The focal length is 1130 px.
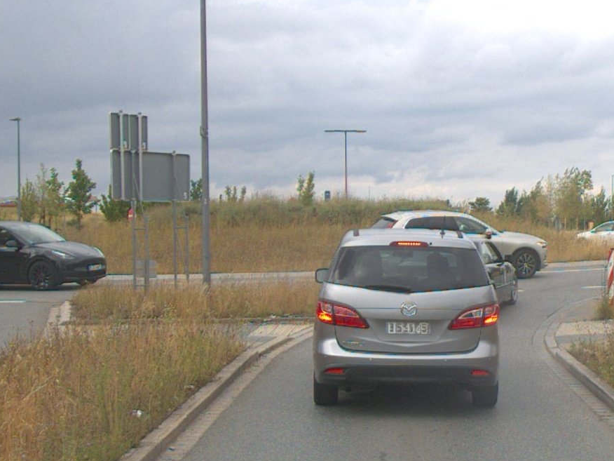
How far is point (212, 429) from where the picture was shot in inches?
377

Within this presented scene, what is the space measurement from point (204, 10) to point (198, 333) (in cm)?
955

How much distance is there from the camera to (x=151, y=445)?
8.23 m

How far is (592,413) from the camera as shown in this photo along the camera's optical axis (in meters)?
10.1

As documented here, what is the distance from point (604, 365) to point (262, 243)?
945 inches

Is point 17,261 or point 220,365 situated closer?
point 220,365

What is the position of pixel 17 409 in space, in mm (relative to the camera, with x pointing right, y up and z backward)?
(-1925, -1138, -7761)

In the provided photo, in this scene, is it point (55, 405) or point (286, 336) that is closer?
point (55, 405)

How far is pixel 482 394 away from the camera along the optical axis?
9985 mm

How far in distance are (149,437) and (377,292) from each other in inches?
94.3

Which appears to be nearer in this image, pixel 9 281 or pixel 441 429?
pixel 441 429

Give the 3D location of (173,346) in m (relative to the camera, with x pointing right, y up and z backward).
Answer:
(-1.27, -1.06, -11.02)

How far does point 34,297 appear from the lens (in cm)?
2634

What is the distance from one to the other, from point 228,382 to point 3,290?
61.8 ft

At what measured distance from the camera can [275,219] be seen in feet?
125

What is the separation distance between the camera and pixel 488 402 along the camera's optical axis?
10.0 metres

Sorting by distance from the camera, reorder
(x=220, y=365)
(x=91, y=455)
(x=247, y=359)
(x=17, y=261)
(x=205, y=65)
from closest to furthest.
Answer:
(x=91, y=455)
(x=220, y=365)
(x=247, y=359)
(x=205, y=65)
(x=17, y=261)

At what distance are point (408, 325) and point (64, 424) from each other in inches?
138

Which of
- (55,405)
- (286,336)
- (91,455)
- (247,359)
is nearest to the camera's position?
(91,455)

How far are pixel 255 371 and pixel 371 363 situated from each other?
3531mm

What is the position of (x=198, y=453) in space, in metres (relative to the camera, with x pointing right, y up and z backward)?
(-0.79, -1.56, -8.42)

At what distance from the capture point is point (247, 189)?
4455 centimetres

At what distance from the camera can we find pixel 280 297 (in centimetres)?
2071
